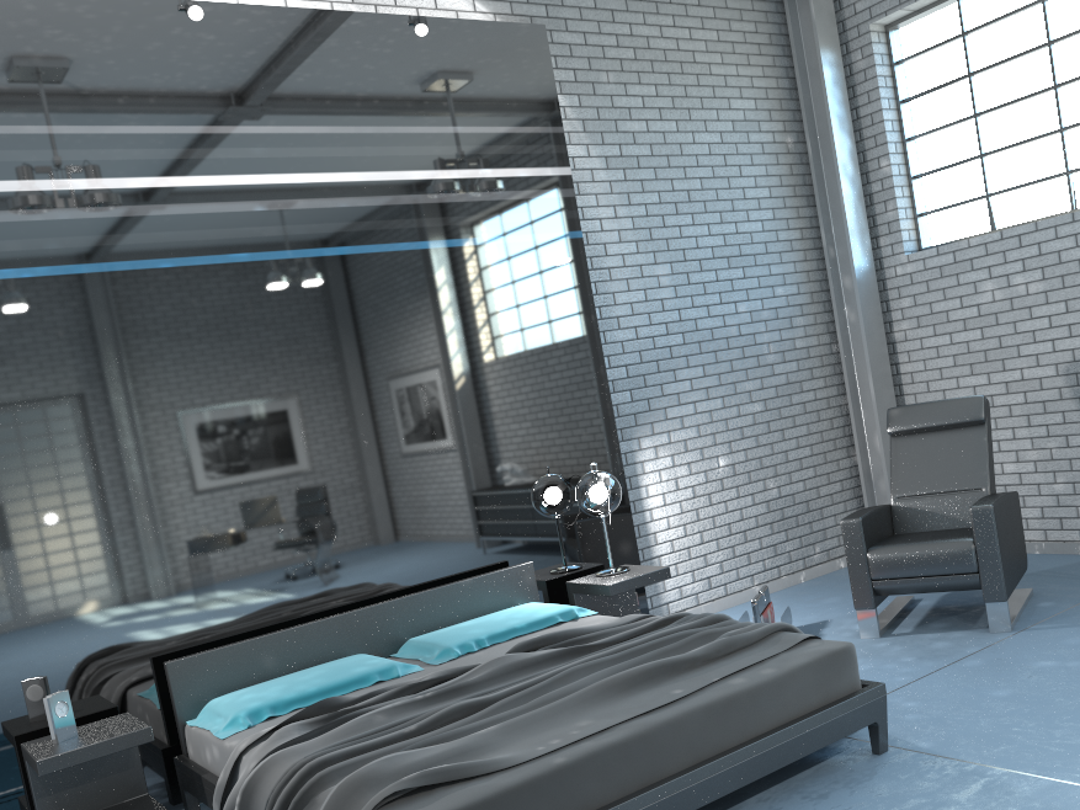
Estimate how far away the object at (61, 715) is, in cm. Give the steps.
Endpoints: (58, 691), (70, 748)
Physical size ~ 22.5 cm
Size in the image = sqrt((70 - 58)**2 + (748 - 691)**2) = 58 px
Focal length ~ 1090 px
Distance = focal length * physical size / size in the image = 1090 * 22.5 / 58 = 422.8 cm
